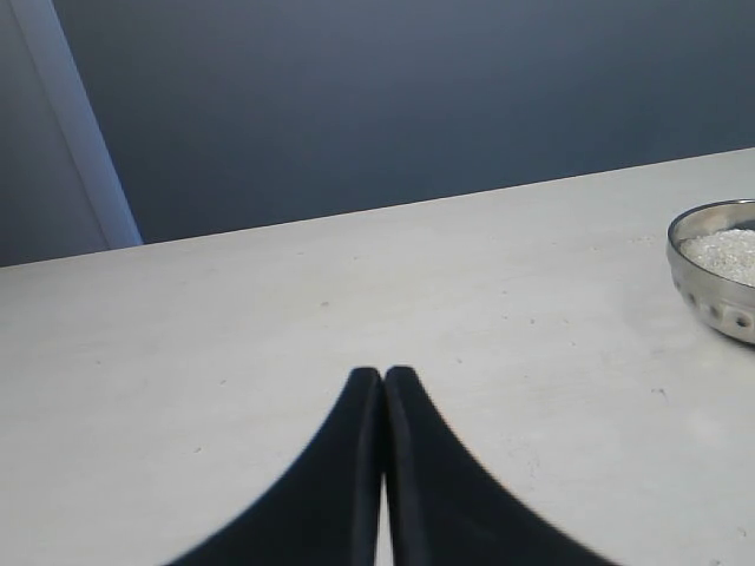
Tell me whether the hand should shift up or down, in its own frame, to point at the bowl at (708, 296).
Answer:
Down
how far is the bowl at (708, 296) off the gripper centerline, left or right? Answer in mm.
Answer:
Right 226 millimeters
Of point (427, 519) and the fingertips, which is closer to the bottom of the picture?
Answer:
Point (427, 519)
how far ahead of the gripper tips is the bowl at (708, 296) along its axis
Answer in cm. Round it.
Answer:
26 centimeters
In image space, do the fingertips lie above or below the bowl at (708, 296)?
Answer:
Below
